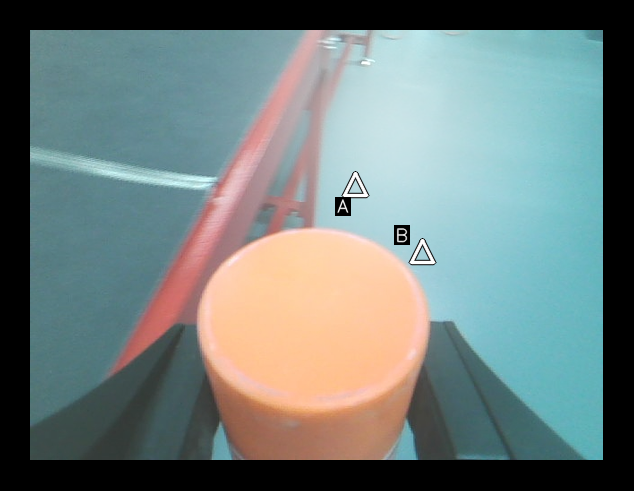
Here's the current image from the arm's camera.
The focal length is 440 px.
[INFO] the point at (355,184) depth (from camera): 1.86 m
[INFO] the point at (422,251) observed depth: 1.62 m
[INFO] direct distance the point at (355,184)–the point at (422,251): 0.42 m
